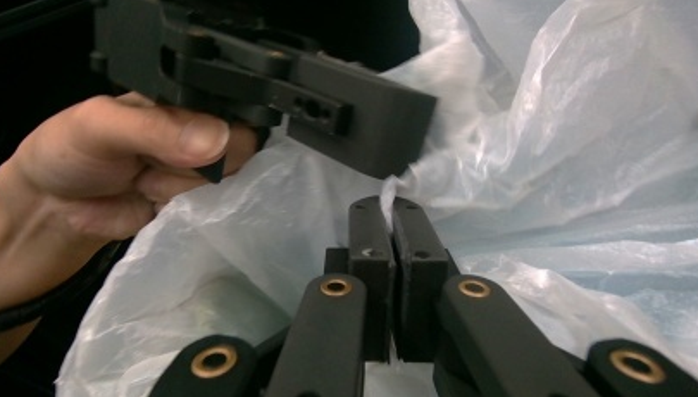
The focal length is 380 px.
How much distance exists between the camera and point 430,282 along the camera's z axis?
81mm

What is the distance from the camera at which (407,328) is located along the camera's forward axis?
0.273ft

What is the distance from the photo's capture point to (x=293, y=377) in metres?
0.052

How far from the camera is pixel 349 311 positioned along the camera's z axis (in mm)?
66

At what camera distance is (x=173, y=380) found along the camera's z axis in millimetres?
50

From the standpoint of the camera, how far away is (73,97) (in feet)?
2.472

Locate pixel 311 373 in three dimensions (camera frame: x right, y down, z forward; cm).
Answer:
(-0.5, 2.5, 5.2)

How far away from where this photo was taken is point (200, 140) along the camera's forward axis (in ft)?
0.496

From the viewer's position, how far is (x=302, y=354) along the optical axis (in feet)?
0.183

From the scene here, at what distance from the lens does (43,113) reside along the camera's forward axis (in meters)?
0.751

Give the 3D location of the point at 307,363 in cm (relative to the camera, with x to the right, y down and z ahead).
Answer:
(-0.6, 2.4, 5.4)

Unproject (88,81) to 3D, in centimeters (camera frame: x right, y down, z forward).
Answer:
(-52.7, -23.6, 74.6)
